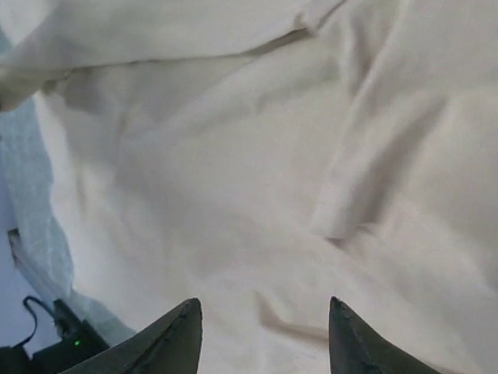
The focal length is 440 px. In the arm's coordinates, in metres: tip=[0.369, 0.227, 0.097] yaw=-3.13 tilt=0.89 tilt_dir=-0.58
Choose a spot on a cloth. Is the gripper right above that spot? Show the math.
Cloth: at (407, 151)
Where the gripper would land: (389, 247)
Offset right in the picture ≈ 0.004 m
Offset up in the picture ≈ 0.043 m
Picture right, in the arm's axes = (cos(yaw), sin(yaw)) = (cos(-3.13), sin(-3.13)) = (-1.000, -0.012)
Picture up, in the arm's axes = (-sin(yaw), cos(yaw)) = (0.012, -1.000)
Move = offset right · picture right + offset up · picture up = 0.004 · (-1.000, -0.012) + 0.043 · (0.012, -1.000) = (-0.003, -0.043) m
Target = tip + move = (0.369, 0.227) + (-0.003, -0.043) = (0.366, 0.184) m
Distance to move = √((-0.003)² + (-0.043)²) = 0.043 m
Lined up (within 0.02 m)? 0.043 ≥ 0.02, so no
